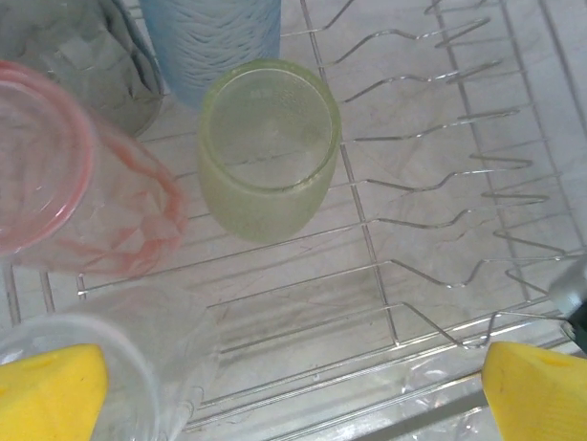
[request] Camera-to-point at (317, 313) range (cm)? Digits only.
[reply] 27.9
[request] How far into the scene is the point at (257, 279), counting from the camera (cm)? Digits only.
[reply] 27.6
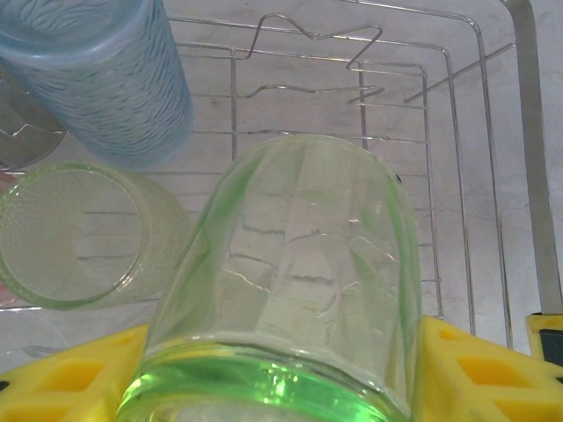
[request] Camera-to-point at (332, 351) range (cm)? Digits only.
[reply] 6.9
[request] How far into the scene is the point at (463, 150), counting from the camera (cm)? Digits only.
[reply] 34.0
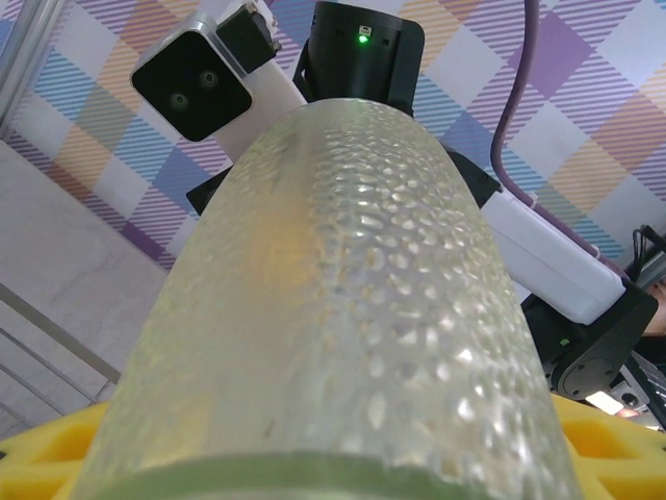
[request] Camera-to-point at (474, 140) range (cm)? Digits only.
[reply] 65.7
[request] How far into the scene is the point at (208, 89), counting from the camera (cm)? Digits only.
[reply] 18.4
